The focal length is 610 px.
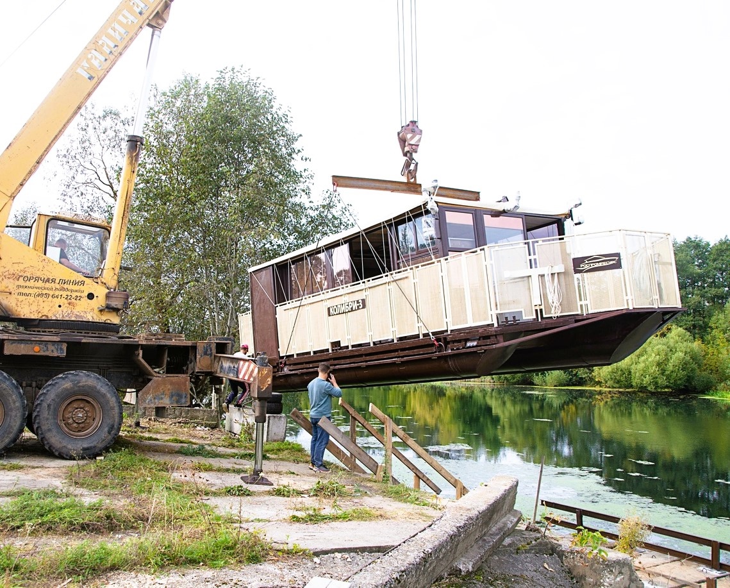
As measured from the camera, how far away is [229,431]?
14570 mm

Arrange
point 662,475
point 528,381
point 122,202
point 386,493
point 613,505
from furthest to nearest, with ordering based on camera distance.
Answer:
point 528,381, point 662,475, point 613,505, point 122,202, point 386,493

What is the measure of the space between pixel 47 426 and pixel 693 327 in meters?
68.4

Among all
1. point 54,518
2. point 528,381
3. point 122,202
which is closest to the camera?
point 54,518

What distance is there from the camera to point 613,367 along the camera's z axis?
55531 mm

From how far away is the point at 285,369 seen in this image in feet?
46.2

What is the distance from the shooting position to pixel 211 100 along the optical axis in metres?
21.9

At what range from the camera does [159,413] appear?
30.1ft

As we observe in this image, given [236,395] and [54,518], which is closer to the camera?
[54,518]

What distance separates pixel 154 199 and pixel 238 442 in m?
12.3

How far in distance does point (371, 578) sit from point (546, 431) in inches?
1254

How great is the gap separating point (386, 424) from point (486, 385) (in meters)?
56.2

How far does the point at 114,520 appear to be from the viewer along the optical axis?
5020mm

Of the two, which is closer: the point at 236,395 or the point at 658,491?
the point at 236,395

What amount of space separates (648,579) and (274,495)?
997 cm

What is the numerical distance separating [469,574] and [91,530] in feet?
10.00

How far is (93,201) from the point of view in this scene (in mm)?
27656

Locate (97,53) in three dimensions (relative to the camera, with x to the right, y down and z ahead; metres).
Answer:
(-4.46, -4.01, 10.10)

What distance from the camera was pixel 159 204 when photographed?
2161 centimetres

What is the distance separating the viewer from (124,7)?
10.6m

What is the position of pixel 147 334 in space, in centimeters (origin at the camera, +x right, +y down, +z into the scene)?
(-355, 66, 989)

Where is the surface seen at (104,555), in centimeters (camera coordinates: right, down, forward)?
(-174, 174, 404)

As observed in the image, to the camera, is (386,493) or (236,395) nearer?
(386,493)
